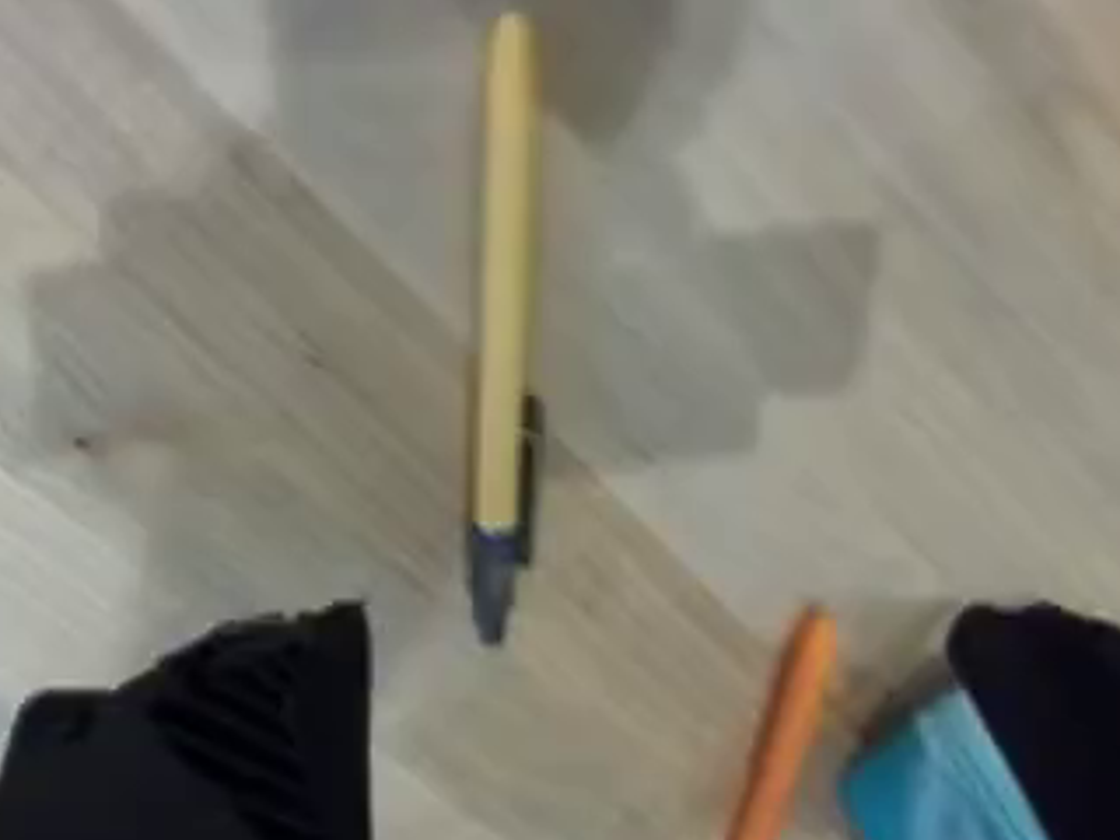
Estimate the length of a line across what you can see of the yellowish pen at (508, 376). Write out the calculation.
True size ≈ 14.5 cm
Opposite edges: (499, 642), (521, 16)
Apparent size = √((521 - 499)² + (642 - 16)²) = 626 px
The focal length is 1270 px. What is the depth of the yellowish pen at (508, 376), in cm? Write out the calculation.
Depth = focal length × true size / apparent size = 1270 × 14.5 / 626 = 29.4 cm
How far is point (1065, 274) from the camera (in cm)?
30.4
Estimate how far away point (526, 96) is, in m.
0.258
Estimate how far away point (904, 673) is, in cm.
35.7
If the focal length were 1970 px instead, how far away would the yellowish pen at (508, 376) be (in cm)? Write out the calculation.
Depth = focal length × true size / apparent size = 1970 × 14.5 / 626 = 45.6 cm
